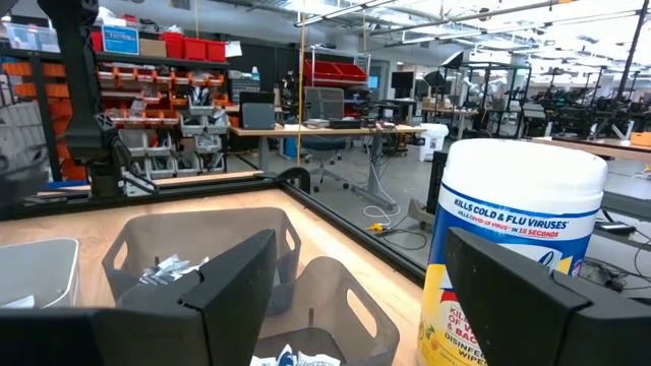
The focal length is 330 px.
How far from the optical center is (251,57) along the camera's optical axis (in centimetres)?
410.2

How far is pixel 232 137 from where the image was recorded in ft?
8.97

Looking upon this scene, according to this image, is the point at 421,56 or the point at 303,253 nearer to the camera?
the point at 303,253

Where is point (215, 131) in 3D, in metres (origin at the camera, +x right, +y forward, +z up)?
(-0.740, 2.169, 0.350)

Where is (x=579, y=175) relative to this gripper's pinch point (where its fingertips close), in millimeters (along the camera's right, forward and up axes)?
(145, 91, 24)

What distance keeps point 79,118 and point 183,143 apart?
1.75 m

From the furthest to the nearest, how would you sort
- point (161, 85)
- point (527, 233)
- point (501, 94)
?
point (501, 94)
point (161, 85)
point (527, 233)

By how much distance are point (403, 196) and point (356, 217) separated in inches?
28.22

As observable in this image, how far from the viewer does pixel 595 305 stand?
2.28 inches

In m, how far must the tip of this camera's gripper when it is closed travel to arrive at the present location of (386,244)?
0.43

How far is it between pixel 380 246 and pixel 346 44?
512.4cm

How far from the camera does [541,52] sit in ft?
15.85

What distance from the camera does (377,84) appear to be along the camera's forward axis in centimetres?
509.4

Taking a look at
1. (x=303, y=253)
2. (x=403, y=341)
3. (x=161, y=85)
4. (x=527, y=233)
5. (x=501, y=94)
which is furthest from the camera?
(x=501, y=94)

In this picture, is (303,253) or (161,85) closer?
(303,253)

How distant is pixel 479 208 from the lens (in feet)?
0.73

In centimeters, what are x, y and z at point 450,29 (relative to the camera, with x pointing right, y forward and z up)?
(190.0, 502.1, 238.4)

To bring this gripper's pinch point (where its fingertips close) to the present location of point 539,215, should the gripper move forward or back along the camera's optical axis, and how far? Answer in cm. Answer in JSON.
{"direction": "forward", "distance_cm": 9.8}

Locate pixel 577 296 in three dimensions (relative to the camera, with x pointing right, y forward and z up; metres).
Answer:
(0.047, 0.061, -0.021)

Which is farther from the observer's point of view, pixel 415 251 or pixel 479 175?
pixel 415 251

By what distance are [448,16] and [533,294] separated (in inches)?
216.45

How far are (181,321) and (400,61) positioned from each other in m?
5.63

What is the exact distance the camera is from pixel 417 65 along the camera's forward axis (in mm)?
5271

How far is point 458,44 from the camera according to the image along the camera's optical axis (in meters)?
5.17

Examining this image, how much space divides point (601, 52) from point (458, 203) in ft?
20.03

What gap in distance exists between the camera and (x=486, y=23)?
4881 mm

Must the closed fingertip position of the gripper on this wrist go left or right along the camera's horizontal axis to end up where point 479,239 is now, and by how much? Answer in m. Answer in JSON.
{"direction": "right", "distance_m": 0.033}
